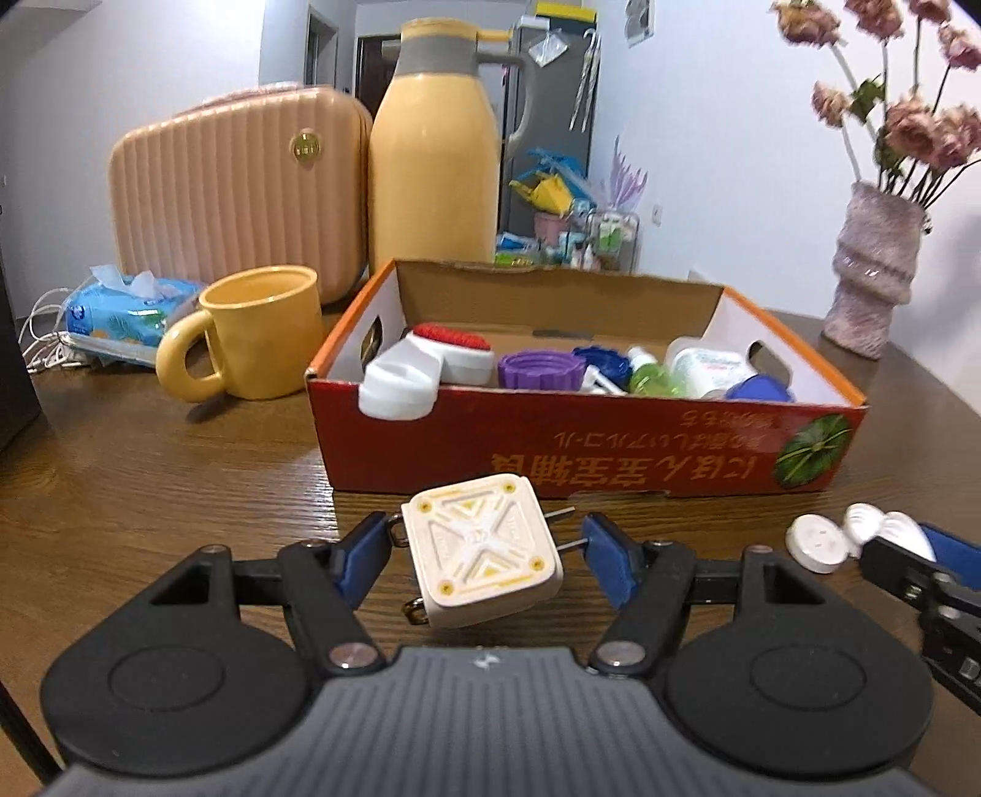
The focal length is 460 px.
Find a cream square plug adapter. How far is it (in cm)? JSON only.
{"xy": [482, 549], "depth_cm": 12.6}
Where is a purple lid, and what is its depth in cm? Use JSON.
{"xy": [540, 371], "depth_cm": 27.2}
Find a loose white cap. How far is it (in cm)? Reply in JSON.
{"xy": [815, 542], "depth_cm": 20.6}
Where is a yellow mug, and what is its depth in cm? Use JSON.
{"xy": [257, 334], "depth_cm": 28.9}
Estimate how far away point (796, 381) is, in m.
0.293
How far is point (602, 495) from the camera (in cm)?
25.3
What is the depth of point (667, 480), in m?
0.241
